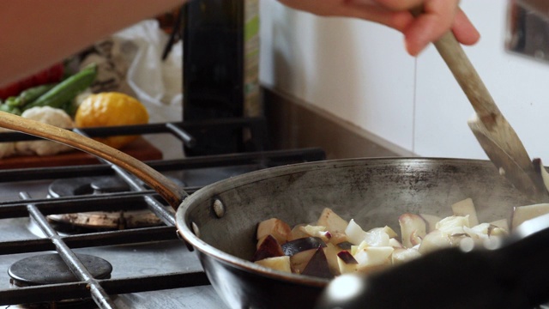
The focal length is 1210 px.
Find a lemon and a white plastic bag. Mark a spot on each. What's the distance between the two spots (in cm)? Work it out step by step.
Lemon: at (111, 115), depth ≈ 146.5 cm
White plastic bag: at (144, 69), depth ≈ 187.7 cm
Difference across the image ≈ 8.5 cm
Depth difference = 187.7 - 146.5 = 41.2 cm
Straight-line distance = √(difference across the image² + depth difference²) = √(8.5² + 41.2²) = 42.1 cm
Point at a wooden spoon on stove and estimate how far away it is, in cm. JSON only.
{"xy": [492, 124], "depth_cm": 98.4}
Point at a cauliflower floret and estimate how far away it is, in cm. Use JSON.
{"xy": [48, 119], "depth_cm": 146.4}
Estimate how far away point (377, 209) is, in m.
1.048
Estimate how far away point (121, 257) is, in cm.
107.6
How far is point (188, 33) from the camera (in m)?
1.531
